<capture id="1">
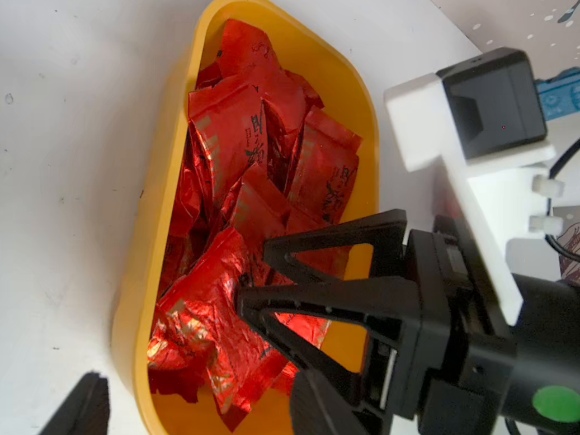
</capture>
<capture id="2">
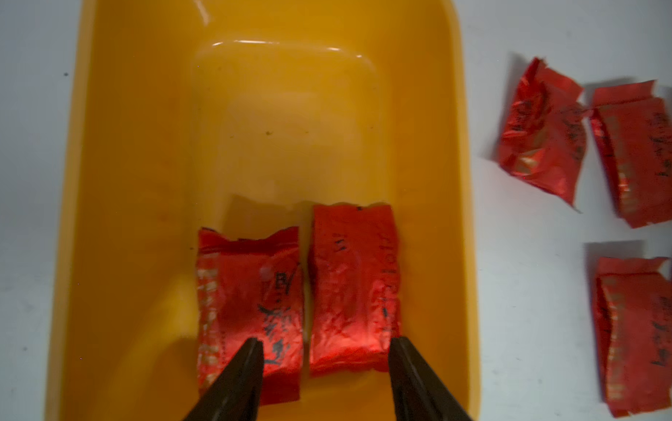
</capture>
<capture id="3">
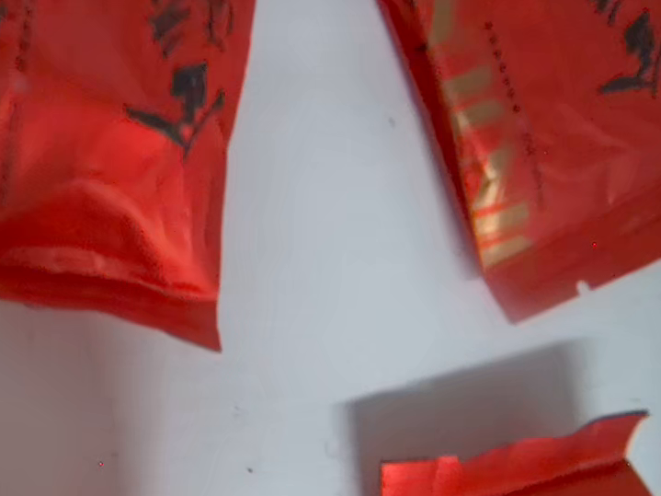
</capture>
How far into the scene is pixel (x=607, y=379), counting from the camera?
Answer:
166 mm
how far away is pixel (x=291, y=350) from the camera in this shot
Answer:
132 mm
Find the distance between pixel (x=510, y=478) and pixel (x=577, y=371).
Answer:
33 mm
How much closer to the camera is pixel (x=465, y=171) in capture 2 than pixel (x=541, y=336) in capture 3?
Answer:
44 mm
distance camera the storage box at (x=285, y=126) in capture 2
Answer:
165 mm
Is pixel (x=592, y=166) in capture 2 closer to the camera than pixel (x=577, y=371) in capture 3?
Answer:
Nope
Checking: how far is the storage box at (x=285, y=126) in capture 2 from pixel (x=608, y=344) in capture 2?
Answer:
273 mm
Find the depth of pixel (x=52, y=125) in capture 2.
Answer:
146 mm
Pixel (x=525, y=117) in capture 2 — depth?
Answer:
185 mm
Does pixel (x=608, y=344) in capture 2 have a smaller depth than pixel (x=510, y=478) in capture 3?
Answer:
Nope
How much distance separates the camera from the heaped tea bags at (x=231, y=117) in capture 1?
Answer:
196 mm
